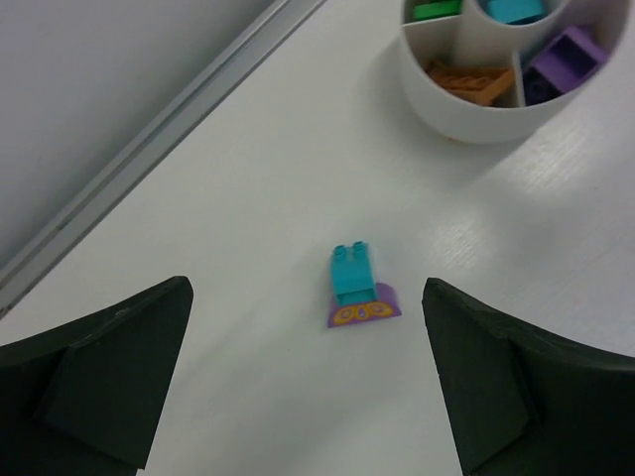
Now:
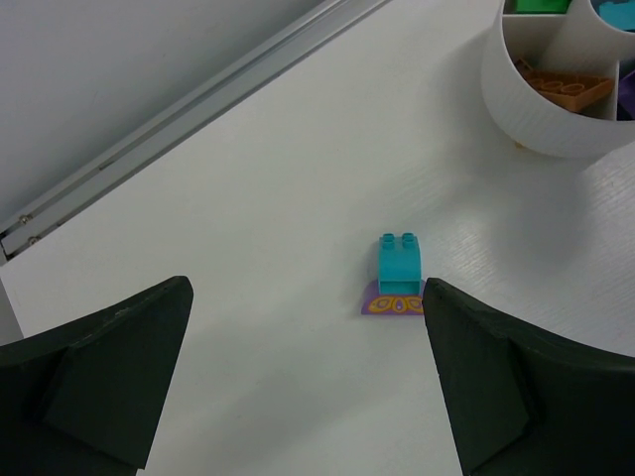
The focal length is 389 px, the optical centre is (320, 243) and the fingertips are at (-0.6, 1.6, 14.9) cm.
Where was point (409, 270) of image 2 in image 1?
[363, 278]
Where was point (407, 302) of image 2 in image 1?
[369, 309]
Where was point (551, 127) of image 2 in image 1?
[470, 121]
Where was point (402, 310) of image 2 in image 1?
[365, 317]
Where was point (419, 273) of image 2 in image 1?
[372, 280]
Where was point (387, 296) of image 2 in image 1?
[348, 306]
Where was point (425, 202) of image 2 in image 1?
[370, 208]
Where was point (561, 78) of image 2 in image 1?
[471, 73]
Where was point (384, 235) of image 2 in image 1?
[336, 248]
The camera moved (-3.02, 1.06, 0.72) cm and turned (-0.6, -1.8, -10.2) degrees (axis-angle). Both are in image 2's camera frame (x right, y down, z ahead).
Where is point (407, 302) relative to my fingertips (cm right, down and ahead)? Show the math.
In image 1: (369, 309)
Lens distortion: small
Without the rotation = (369, 309) rotated by (0.6, 1.8, 10.2) degrees = (369, 314)
Parallax in x = 369 − 407 = -38 px
Pixels from centre = 369 − 320 = 49 px
Depth = (focal length × move right − pixels from centre × move ahead) ÷ parallax = (389 × (-3.02) − 49 × 0.72) ÷ (-38) = (-1174.78 − 35.28) ÷ (-38) = -1210.06 ÷ (-38) = 31.8 cm
Right of the camera = (x − centre x) × depth ÷ focal length = (407 − 320) × 31.8 ÷ 389 = 7.1 cm
Down from the camera = (y − centre y) × depth ÷ focal length = (302 − 243) × 31.8 ÷ 389 = 4.8 cm
From the fingertips = (right, down, depth) − fingertips = (7.1, 4.8, 31.8) − (-0.6, 1.6, 14.9) = (7.7, 3.2, 16.9) cm
Between the fingers? no
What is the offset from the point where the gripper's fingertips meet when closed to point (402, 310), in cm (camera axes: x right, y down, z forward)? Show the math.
In image 1: (365, 317)
Lens distortion: small
Without the rotation = (365, 317) rotated by (0.6, 1.8, 10.2) degrees = (364, 321)
Parallax in x = 364 − 402 = -38 px
Pixels from centre = 364 − 320 = 44 px
Depth = (focal length × move right − pixels from centre × move ahead) ÷ parallax = (389 × (-3.02) − 44 × 0.72) ÷ (-38) = (-1174.78 − 31.68) ÷ (-38) = -1206.46 ÷ (-38) = 31.7 cm
Right of the camera = (x − centre x) × depth ÷ focal length = (402 − 320) × 31.7 ÷ 389 = 6.7 cm
Down from the camera = (y − centre y) × depth ÷ focal length = (310 − 243) × 31.7 ÷ 389 = 5.5 cm
From the fingertips = (right, down, depth) − fingertips = (6.7, 5.5, 31.7) − (-0.6, 1.6, 14.9) = (7.3, 3.9, 16.8) cm
Between the fingers? no
